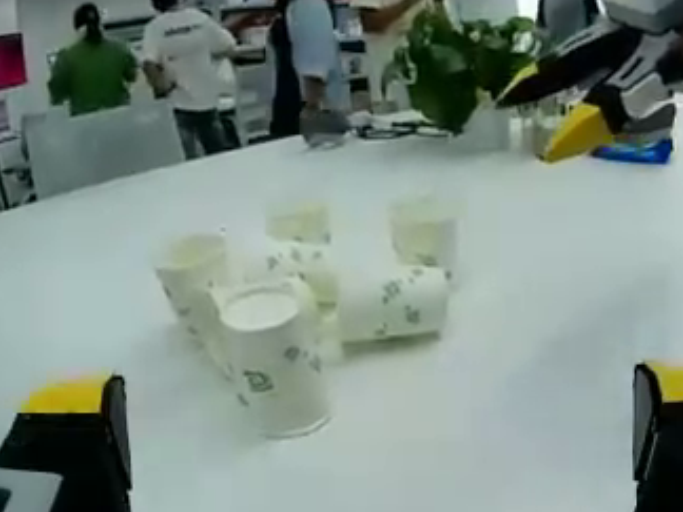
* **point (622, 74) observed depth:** 0.245 meters
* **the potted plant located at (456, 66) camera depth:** 0.761 meters
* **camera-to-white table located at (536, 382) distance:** 0.293 meters
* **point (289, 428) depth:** 0.283 meters
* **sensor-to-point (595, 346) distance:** 0.310 meters
